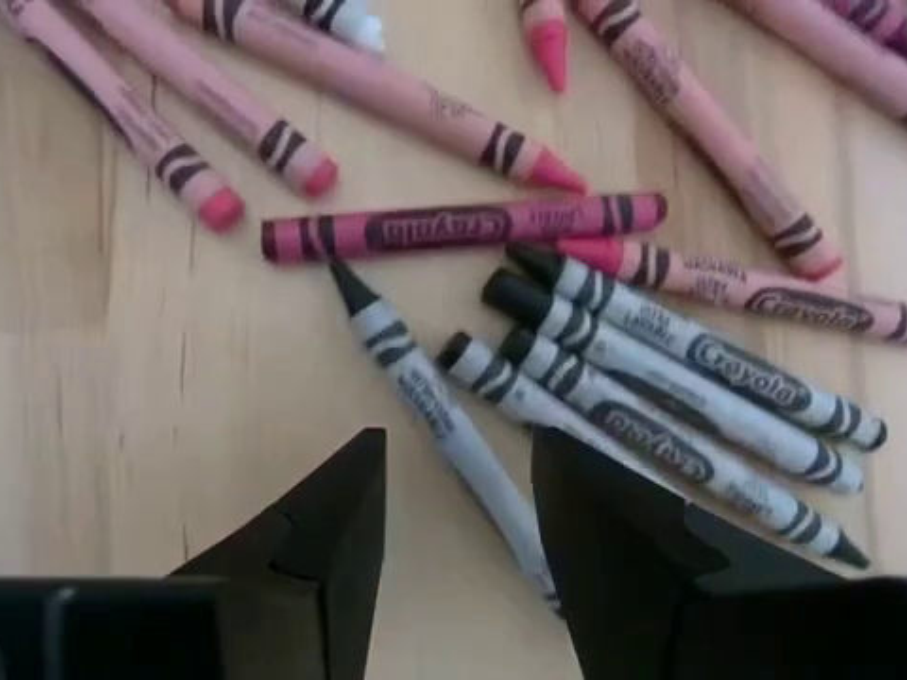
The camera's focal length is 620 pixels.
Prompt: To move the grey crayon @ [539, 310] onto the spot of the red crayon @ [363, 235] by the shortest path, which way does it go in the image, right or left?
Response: left

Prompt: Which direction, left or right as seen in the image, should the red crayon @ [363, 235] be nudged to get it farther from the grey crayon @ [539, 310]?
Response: left

